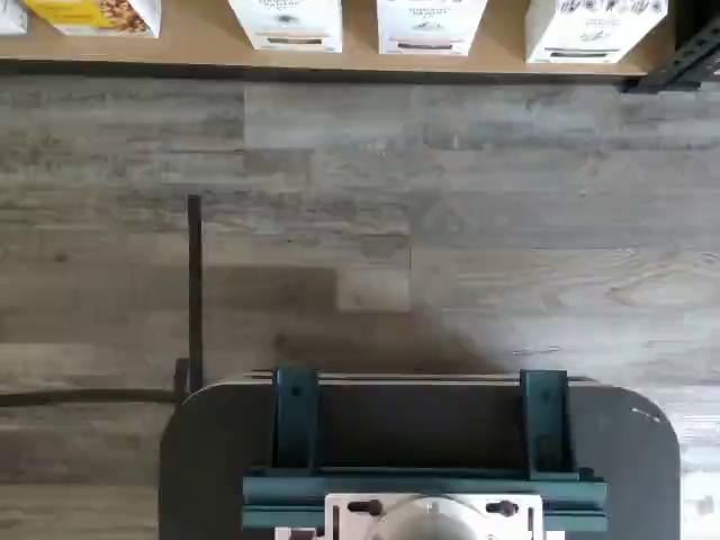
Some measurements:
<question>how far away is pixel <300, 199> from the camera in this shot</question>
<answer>About 39.2 inches.</answer>
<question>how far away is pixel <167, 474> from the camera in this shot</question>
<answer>About 25.4 inches.</answer>
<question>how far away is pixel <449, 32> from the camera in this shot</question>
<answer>About 32.6 inches.</answer>
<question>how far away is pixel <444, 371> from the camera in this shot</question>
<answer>About 38.8 inches.</answer>
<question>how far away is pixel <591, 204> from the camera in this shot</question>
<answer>About 38.7 inches.</answer>
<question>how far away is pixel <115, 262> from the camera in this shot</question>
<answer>About 39.5 inches.</answer>
